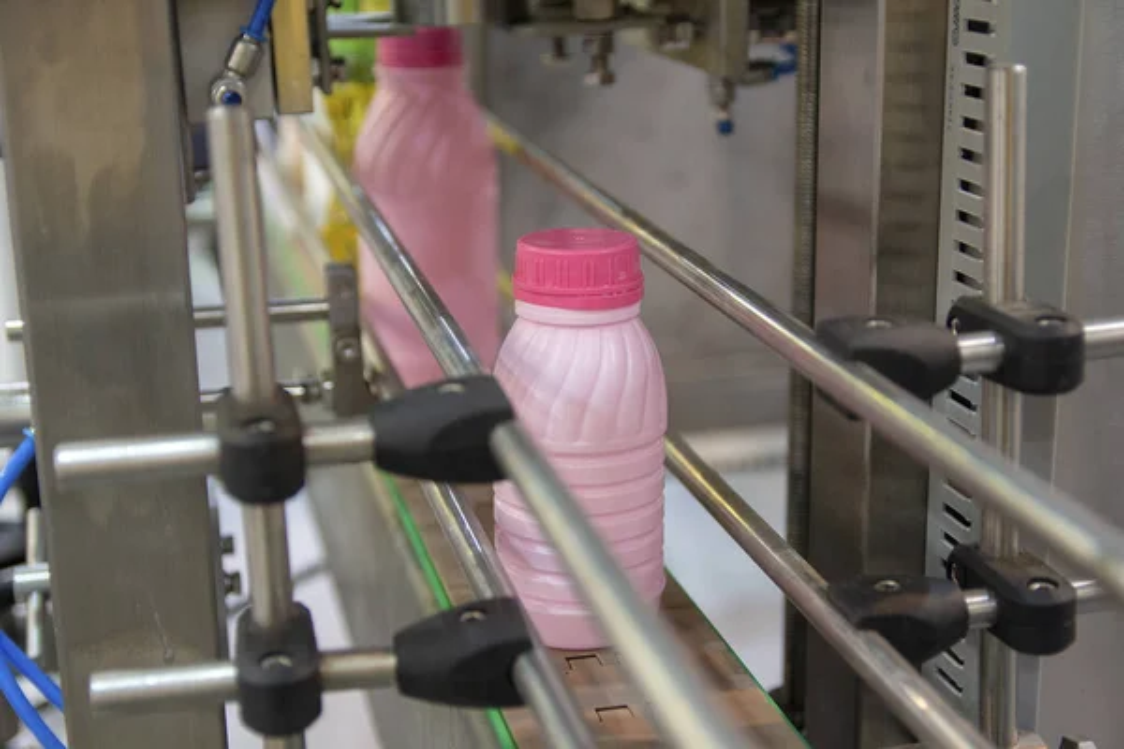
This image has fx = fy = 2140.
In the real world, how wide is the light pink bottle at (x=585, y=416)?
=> 2 in or so.
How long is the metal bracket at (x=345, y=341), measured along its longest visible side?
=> Roughly 3 in at its longest.
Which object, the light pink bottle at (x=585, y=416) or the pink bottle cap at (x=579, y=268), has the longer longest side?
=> The light pink bottle is the bigger object.
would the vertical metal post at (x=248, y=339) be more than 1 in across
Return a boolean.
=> False
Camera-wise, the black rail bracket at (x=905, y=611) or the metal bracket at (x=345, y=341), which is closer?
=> Looks like the black rail bracket.
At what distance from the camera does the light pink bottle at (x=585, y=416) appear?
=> Looks like 28 in.
